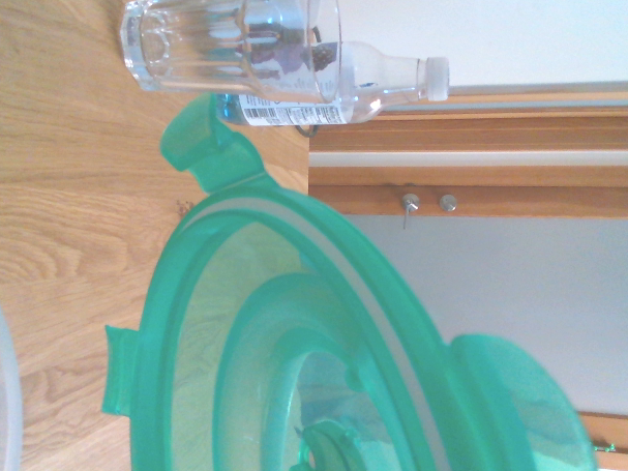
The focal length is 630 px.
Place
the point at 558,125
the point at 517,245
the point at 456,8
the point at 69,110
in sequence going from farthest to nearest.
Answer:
the point at 517,245, the point at 558,125, the point at 456,8, the point at 69,110

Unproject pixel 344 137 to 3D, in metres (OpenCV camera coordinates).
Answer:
(0.101, -0.332, 2.114)

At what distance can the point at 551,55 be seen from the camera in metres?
0.93

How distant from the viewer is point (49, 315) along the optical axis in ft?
1.17

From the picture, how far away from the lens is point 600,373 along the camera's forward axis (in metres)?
2.18

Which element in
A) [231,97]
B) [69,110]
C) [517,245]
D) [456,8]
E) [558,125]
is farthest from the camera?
[517,245]

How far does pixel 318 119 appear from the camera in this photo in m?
0.52

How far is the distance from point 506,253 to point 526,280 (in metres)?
0.12

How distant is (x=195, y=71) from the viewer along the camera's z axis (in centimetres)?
41.1

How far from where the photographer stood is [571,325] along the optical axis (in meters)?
2.20

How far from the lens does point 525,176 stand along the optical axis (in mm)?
2141

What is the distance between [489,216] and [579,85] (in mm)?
1224

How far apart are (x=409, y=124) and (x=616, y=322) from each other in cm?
97.9

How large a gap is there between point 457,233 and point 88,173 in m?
2.02

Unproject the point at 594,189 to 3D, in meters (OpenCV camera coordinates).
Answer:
(0.940, -0.153, 2.125)

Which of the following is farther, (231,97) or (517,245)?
(517,245)

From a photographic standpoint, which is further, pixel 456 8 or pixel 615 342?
pixel 615 342

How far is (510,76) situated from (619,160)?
1145 mm

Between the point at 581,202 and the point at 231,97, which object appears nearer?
the point at 231,97

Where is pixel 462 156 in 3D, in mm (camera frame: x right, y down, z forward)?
(484, -256, 2047)

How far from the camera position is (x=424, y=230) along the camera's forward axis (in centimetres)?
232.2

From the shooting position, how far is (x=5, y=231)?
0.33 metres

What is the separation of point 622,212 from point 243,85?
2.00 metres
